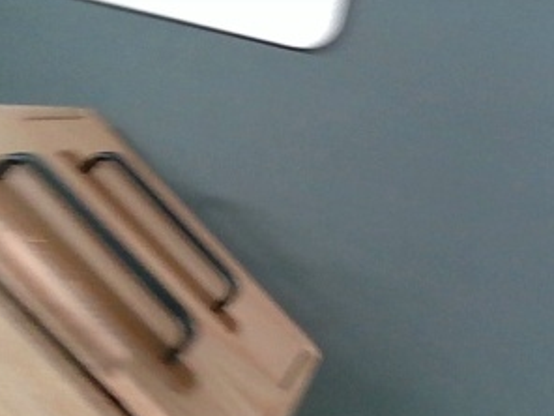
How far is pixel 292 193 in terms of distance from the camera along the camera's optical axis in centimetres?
73.0

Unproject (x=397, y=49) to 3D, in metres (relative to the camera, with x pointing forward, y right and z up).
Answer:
(0.684, 0.116, 0.153)

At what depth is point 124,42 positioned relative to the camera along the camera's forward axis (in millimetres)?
748

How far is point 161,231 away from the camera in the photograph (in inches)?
25.64

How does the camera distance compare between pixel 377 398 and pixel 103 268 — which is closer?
pixel 103 268

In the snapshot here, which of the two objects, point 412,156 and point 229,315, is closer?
point 229,315

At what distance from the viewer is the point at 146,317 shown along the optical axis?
50.6 centimetres

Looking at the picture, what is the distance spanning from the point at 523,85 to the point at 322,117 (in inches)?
7.74

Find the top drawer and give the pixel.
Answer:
[36, 257]

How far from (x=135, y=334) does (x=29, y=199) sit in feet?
0.383

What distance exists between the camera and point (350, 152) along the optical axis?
710 millimetres

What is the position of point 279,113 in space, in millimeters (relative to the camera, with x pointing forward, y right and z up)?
(721, 5, 94)

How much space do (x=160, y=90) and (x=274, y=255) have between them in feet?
0.656

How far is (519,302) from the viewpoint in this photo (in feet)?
2.271

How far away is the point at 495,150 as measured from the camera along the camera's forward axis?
676 mm

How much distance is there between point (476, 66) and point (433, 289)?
22.4cm

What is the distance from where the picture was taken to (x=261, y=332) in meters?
0.661

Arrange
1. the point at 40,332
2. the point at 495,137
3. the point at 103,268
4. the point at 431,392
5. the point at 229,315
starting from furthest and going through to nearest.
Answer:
the point at 431,392 → the point at 495,137 → the point at 229,315 → the point at 103,268 → the point at 40,332
